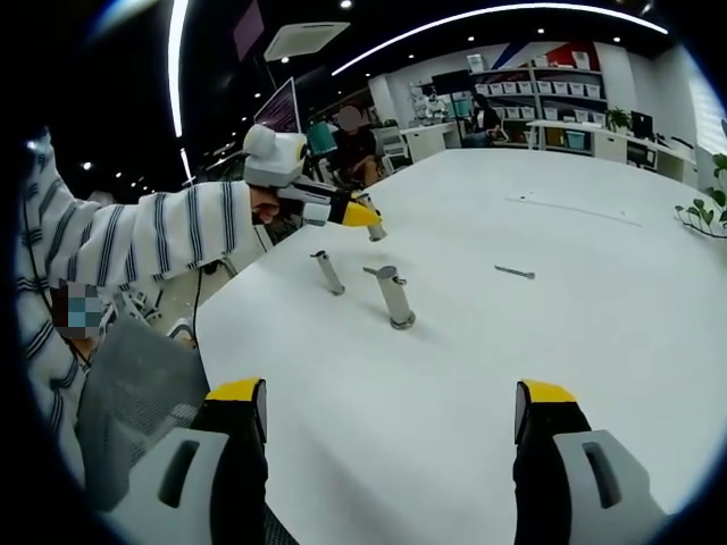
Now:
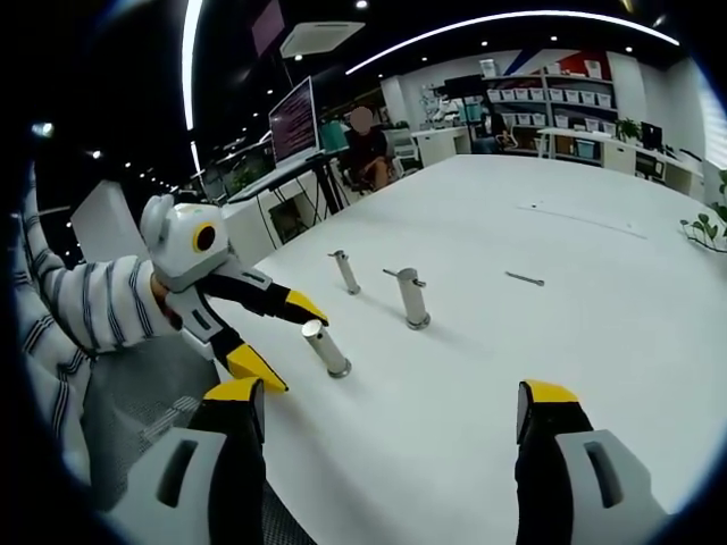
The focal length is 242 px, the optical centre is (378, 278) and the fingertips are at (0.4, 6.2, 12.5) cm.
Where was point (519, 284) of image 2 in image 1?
[508, 278]
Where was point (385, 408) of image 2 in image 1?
[371, 410]
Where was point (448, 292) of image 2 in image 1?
[434, 288]
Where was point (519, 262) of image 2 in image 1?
[509, 255]
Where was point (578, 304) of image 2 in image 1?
[572, 297]
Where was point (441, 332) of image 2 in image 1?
[426, 330]
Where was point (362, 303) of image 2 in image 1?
[346, 303]
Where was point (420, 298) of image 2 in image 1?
[403, 296]
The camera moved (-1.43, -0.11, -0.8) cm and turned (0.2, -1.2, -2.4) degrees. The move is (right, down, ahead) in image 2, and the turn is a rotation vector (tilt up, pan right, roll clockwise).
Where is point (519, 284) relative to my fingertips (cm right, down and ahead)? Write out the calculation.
Match in image 1: (508, 278)
Lens distortion: too large to triangulate
Estimated depth ≈ 25.4 cm
Right of the camera ≈ 16.8 cm
Down from the camera ≈ 0.8 cm
Offset = (right, down, depth) − fingertips = (16.8, 0.8, 25.4) − (0.4, 6.2, 12.5) = (16.4, -5.4, 12.9) cm
Would the fingertips close on that exact spot? no
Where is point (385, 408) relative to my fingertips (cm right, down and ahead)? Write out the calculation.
Match in image 1: (371, 410)
Lens distortion: too large to triangulate
Estimated depth ≈ 18.4 cm
Right of the camera ≈ 0.6 cm
Down from the camera ≈ 11.1 cm
Offset = (right, down, depth) − fingertips = (0.6, 11.1, 18.4) − (0.4, 6.2, 12.5) = (0.2, 4.9, 5.9) cm
Would the fingertips close on that exact spot? no
